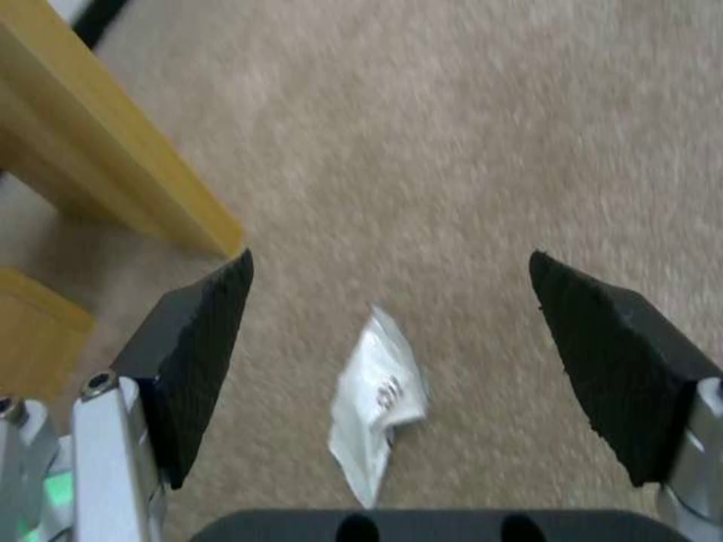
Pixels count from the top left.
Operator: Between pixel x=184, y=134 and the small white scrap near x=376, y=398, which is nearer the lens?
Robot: The small white scrap near x=376, y=398 is closest.
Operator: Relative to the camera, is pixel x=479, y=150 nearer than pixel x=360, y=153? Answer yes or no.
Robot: yes
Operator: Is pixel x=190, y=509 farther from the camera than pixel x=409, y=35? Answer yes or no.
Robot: no
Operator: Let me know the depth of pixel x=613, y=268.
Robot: Maybe 0.222 m.
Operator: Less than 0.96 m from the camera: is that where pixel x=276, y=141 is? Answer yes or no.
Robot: yes
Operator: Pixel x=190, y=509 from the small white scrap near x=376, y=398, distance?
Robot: It comes to 0.163 m.
